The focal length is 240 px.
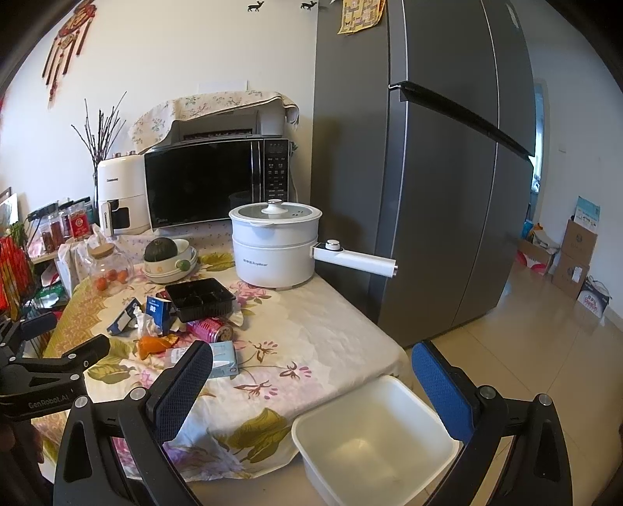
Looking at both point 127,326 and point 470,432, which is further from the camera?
point 127,326

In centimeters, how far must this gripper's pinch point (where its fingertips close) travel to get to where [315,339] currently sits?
32.0

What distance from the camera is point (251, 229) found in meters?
0.510

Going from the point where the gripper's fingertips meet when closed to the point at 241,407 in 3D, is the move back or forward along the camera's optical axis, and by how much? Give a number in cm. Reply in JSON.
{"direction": "forward", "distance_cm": 16.3}

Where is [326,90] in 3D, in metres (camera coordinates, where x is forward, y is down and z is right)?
(0.713, -0.696, 0.053)

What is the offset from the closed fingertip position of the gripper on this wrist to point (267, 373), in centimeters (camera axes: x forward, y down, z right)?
(22.7, 12.3, -7.4)

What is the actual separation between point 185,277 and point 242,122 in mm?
510

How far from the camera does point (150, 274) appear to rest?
54.7 centimetres

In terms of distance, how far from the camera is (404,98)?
15.34 inches

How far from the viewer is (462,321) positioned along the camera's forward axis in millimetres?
871

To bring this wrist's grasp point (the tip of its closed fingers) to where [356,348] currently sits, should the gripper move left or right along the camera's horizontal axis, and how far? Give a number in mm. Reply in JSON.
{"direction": "right", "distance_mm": 79}

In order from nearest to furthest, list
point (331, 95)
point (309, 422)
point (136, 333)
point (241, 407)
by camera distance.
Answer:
point (241, 407), point (309, 422), point (136, 333), point (331, 95)

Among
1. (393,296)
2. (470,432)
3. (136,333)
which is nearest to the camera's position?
(470,432)

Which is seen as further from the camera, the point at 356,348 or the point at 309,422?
the point at 356,348

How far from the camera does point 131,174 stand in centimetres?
58.2

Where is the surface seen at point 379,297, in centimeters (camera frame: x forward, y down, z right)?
(62.3, 6.4, 17.8)

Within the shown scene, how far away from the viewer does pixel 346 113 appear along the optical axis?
626mm

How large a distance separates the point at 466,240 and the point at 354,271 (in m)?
0.380

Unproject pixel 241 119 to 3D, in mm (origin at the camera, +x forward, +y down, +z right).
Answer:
(616, -485, -224)

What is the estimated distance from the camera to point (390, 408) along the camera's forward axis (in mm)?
412

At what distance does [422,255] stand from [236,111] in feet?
2.258

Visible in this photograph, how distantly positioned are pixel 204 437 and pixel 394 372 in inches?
13.44

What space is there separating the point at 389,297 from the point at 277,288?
29.2cm

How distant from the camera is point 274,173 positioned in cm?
66.9

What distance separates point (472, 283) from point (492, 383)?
39.2 centimetres

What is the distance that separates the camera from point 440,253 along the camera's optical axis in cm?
61.5

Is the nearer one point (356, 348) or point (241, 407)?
point (241, 407)
